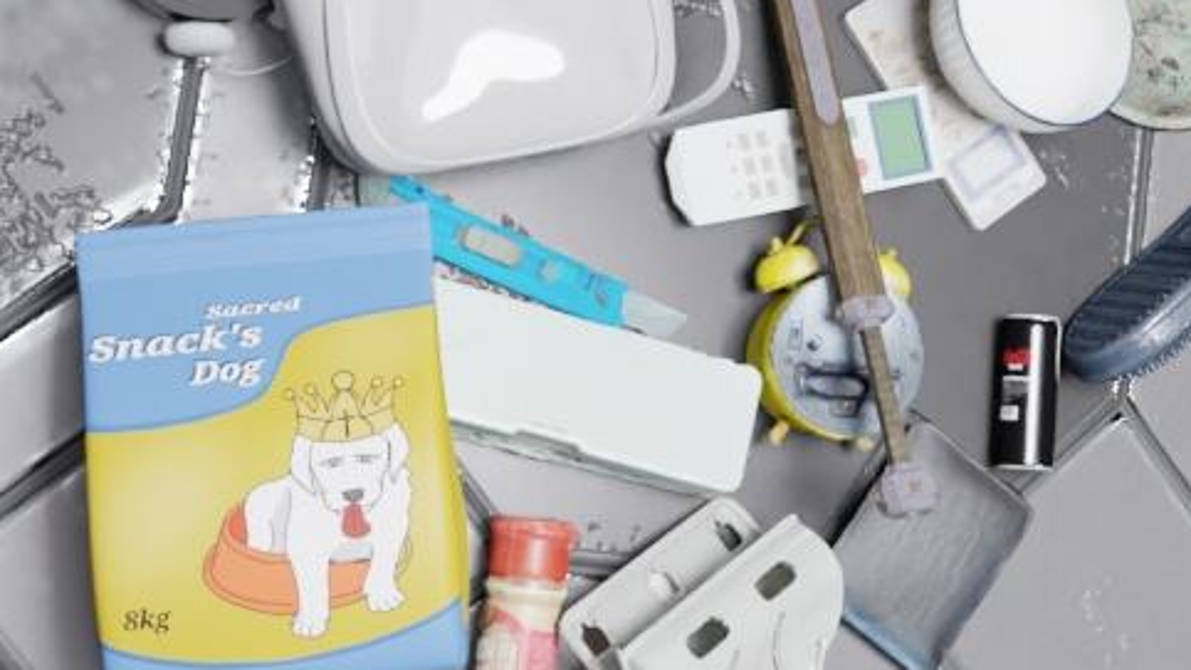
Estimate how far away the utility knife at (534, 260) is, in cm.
111.0
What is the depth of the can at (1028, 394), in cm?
119.7
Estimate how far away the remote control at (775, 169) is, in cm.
116.5
